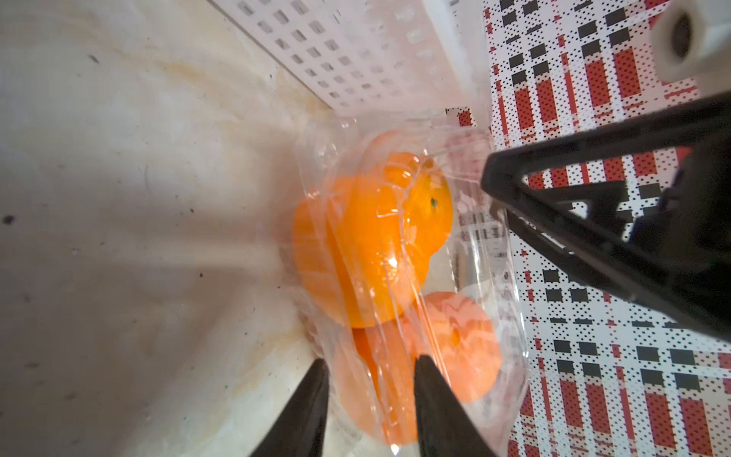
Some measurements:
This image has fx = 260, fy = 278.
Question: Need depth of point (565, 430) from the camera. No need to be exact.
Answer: 17 inches

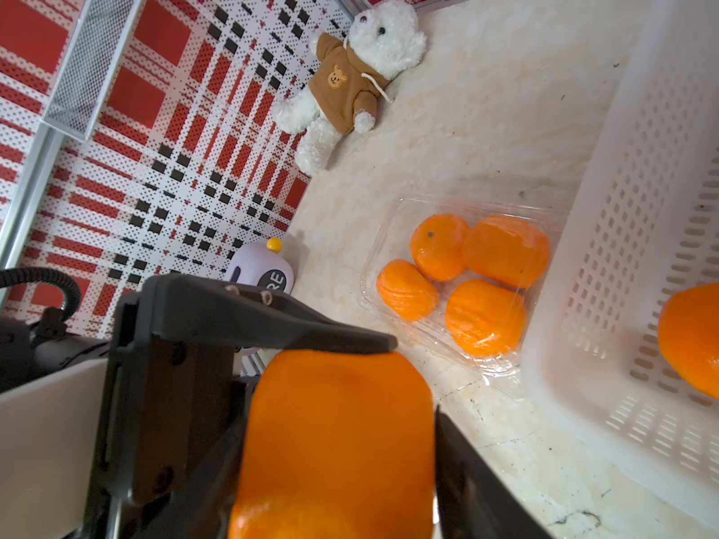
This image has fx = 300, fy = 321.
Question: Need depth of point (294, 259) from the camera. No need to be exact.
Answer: 25 inches

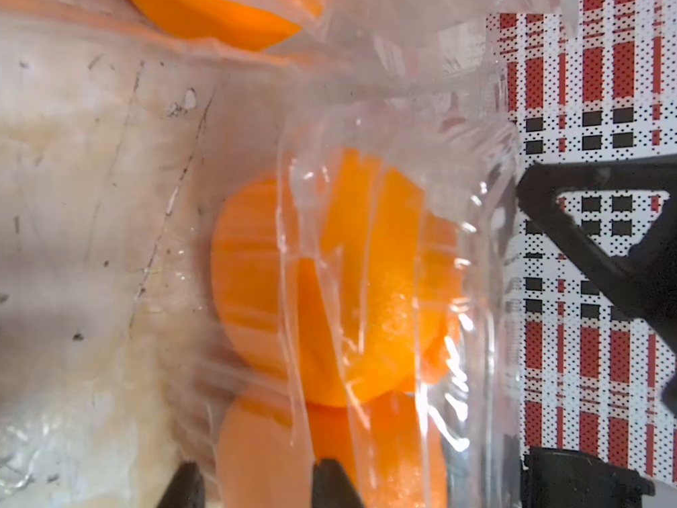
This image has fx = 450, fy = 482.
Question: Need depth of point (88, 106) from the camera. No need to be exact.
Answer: 4 inches

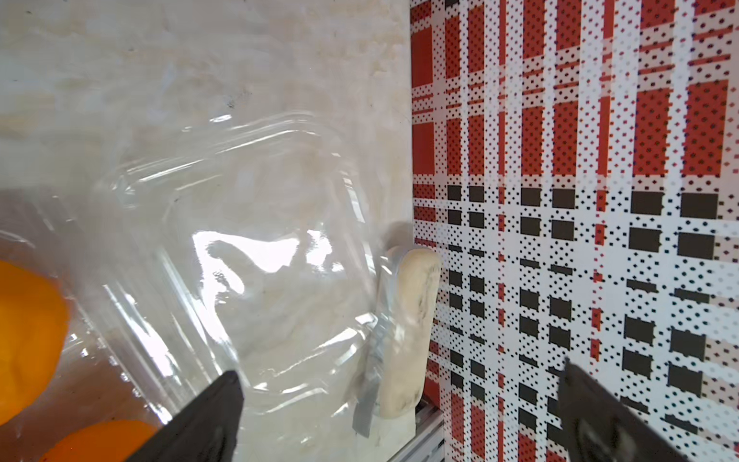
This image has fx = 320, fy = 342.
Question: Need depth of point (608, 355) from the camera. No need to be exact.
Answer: 12 inches

